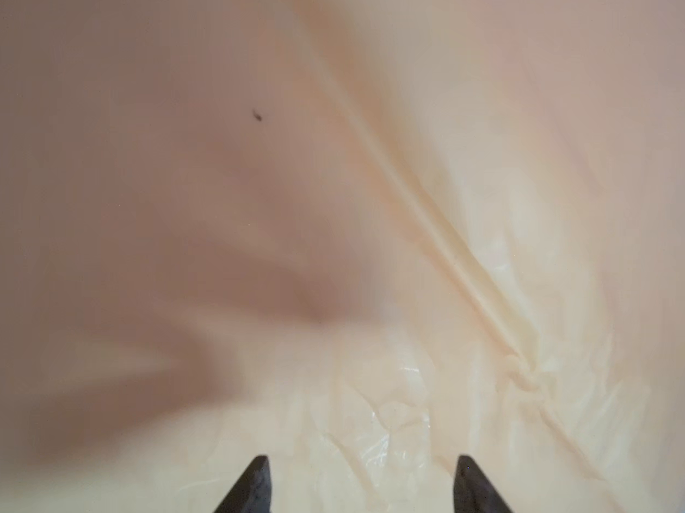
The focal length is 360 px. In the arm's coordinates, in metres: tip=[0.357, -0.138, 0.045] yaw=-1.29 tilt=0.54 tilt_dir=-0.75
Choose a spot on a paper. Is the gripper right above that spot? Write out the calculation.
Paper: at (352, 201)
Where the gripper would land: (314, 404)
Error right in the image ~ 0.013 m
Error up in the image ~ 0.064 m
Image right, in the arm's axes = (cos(yaw), sin(yaw)) = (cos(-1.29), sin(-1.29)) = (0.277, -0.961)
Image up, in the arm's axes = (-sin(yaw), cos(yaw)) = (0.961, 0.277)
Move = error right * image right + error up * image up = 0.013 * (0.277, -0.961) + 0.064 * (0.961, 0.277) = (0.065, 0.005) m
Goal = tip + move = (0.357, -0.138) + (0.065, 0.005) = (0.422, -0.133) m
Distance to move = sqrt(0.065**2 + 0.005**2) = 0.065 m
Lined up (within 0.02 m)? 0.065 >= 0.02, so no
